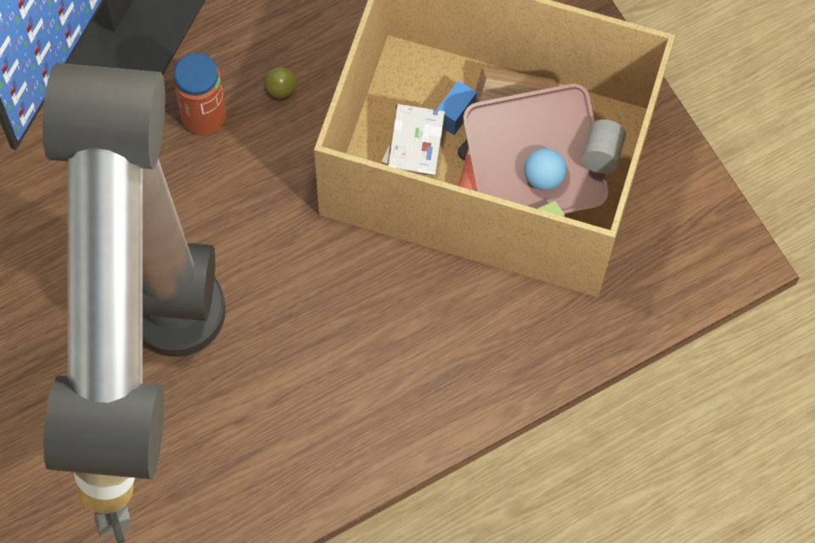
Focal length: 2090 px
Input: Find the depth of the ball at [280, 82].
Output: 291 cm or so.
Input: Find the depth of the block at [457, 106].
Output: 289 cm or so.
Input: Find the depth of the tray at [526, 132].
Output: 282 cm or so.
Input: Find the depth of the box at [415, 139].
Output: 284 cm or so.
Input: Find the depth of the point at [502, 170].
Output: 282 cm or so.
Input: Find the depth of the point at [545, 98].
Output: 282 cm or so.
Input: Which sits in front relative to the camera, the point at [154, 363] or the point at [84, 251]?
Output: The point at [84, 251] is nearer.
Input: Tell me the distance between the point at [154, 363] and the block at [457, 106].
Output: 55 cm
